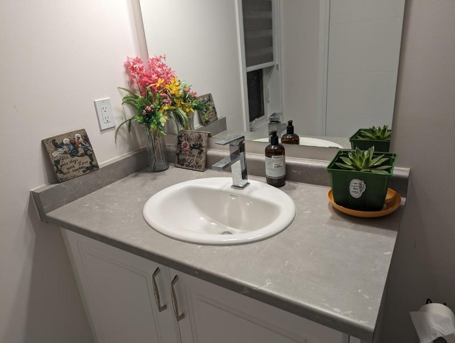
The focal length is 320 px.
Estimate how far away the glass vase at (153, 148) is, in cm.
144.6
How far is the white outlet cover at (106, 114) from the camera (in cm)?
134.2
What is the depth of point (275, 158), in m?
1.148
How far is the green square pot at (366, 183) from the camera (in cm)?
92.4
